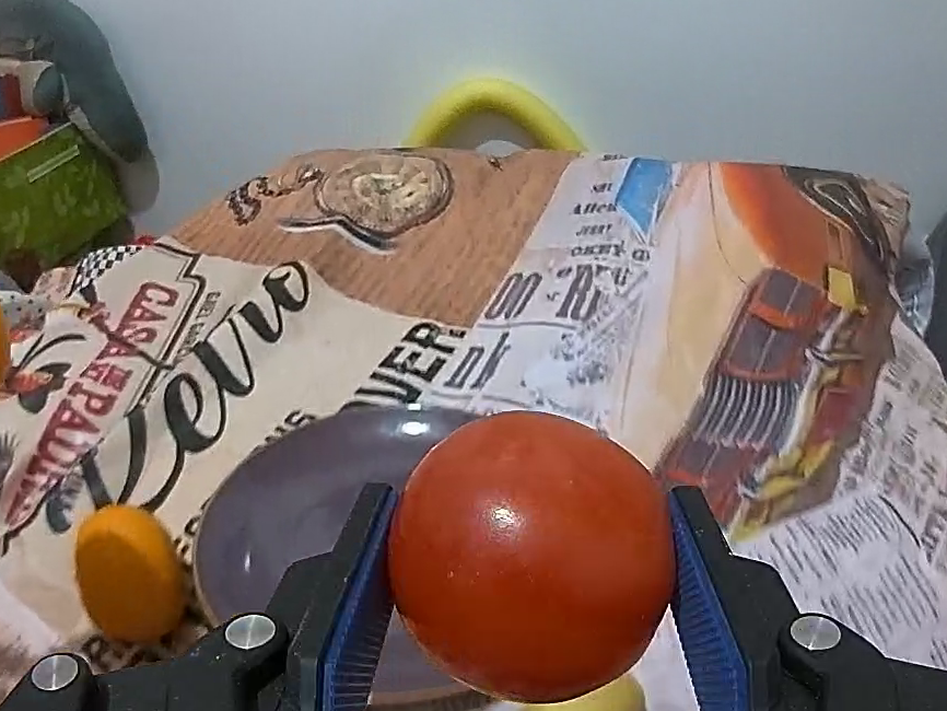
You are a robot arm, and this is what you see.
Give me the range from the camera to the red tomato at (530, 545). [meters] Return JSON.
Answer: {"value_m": 0.089}
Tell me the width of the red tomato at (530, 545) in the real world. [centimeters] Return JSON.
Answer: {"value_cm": 4.3}
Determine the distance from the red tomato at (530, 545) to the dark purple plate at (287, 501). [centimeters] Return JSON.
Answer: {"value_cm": 28.6}
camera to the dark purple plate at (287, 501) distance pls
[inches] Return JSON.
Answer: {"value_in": 13.3}
